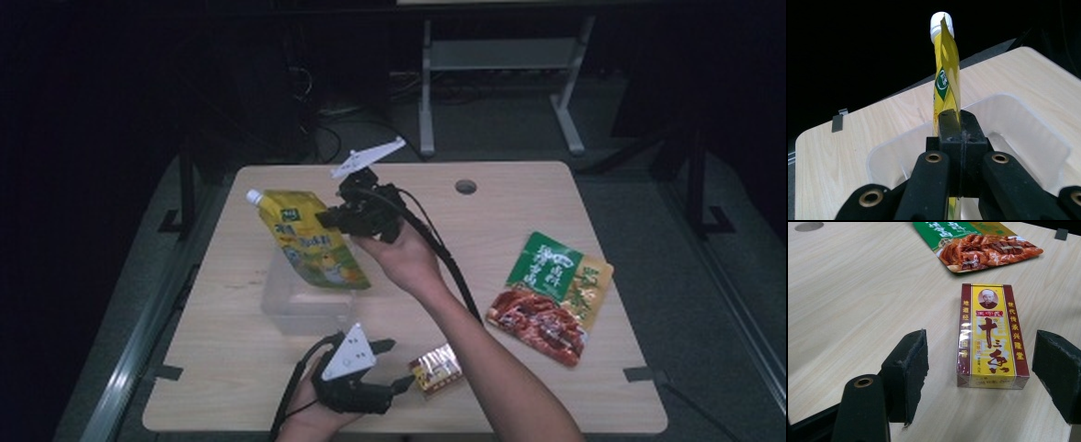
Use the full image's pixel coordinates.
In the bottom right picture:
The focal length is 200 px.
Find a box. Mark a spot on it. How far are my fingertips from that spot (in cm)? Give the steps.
Where the fingertips would meet: at (980, 345), depth ≈ 11.4 cm
Box: at (992, 337), depth ≈ 18.2 cm
Ahead = object depth − fingertip depth = 18.2 − 11.4 = 6.8 cm
Right of the fingertips ≈ 1.7 cm
Down from the fingertips ≈ -0.3 cm
Distance = √(ahead² + right² + down²) = √(6.8² + 1.7² + (-0.3)²) = 7.0 cm
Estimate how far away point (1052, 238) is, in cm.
36.5
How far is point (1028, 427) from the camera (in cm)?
15.6
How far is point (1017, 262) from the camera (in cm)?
30.9
